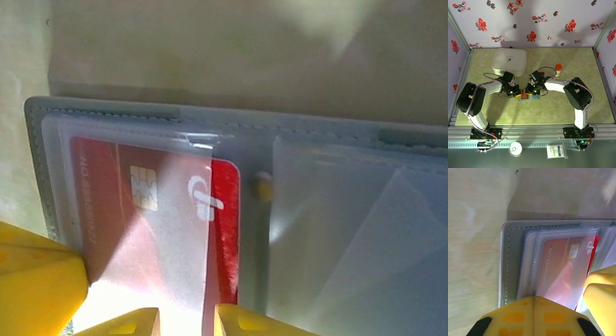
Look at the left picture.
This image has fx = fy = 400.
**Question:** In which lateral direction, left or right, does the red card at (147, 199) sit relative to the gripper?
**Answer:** Left.

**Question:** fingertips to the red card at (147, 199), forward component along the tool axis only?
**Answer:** 19mm.

